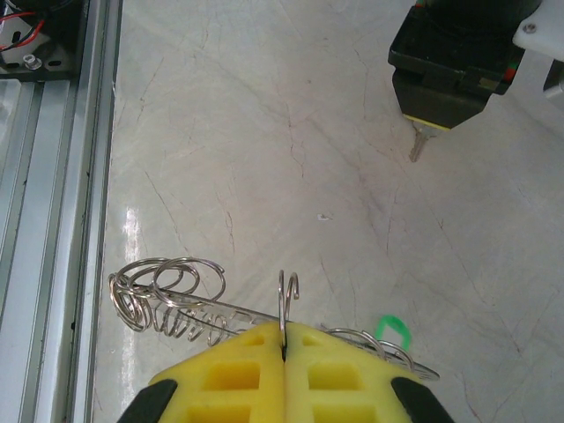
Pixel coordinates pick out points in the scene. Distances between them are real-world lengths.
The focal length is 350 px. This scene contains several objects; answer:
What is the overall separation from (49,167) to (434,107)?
0.29 metres

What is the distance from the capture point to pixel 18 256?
24.4 centimetres

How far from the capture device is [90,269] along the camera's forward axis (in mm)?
244

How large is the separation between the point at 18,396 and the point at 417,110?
315 millimetres

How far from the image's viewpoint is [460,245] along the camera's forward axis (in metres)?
0.26

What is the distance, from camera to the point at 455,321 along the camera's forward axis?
0.784 feet

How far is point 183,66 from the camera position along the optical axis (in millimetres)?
322

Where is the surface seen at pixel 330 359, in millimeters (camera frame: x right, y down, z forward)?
(11, 30, 71)

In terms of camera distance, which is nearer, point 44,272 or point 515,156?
point 44,272

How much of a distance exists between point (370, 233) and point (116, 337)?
192 mm

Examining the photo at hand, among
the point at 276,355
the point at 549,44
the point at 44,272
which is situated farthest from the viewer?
the point at 44,272

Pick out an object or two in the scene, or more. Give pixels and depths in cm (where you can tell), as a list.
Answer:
- green tag [393, 328]: 23.5 cm
- keyring [189, 308]

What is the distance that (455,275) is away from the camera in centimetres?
25.2

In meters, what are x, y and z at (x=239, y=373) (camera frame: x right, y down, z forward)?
(-0.008, 0.033, 0.072)

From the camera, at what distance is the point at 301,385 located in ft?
0.20

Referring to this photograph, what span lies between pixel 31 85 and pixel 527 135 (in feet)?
1.46

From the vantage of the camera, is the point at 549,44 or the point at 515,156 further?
the point at 515,156

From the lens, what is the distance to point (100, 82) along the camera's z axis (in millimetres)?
311
